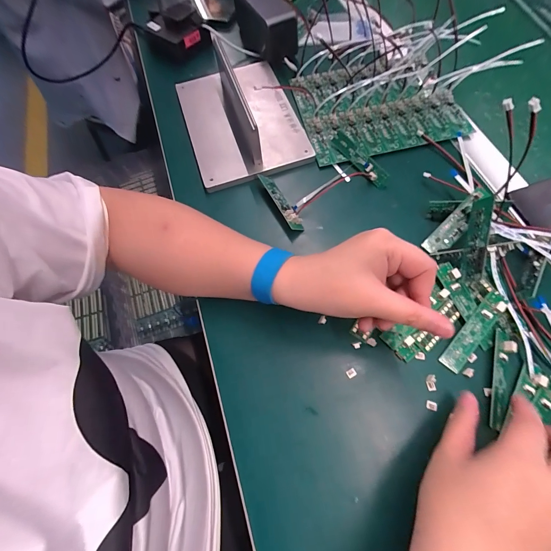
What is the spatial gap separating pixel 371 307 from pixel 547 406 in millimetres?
180

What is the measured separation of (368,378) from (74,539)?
0.228 metres

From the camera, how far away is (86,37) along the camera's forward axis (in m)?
0.648

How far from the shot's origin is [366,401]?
0.257m

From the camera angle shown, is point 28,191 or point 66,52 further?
point 66,52

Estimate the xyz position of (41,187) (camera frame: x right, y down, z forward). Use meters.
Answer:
(-0.196, -0.073, 0.251)

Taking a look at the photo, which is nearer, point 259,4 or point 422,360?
point 422,360

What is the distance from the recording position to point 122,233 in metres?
0.282

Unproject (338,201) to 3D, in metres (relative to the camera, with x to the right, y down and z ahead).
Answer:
(0.075, -0.088, 0.356)

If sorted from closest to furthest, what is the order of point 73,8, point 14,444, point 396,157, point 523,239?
point 14,444 < point 523,239 < point 396,157 < point 73,8

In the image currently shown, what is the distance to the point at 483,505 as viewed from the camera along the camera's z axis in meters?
0.170

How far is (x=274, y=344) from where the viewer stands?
285mm

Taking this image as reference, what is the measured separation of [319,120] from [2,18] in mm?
754

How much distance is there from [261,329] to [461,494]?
184 millimetres

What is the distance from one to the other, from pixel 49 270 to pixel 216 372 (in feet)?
0.531

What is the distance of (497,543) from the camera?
0.162 meters

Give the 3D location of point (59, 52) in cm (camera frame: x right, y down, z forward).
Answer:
(-48.1, -49.8, 67.1)

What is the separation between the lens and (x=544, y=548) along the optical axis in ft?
0.541

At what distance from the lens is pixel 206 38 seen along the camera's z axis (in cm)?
48.3

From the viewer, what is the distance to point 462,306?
278 mm

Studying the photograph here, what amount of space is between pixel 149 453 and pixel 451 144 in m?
0.467

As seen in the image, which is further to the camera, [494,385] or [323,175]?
[323,175]

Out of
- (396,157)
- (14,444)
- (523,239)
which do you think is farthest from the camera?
(396,157)
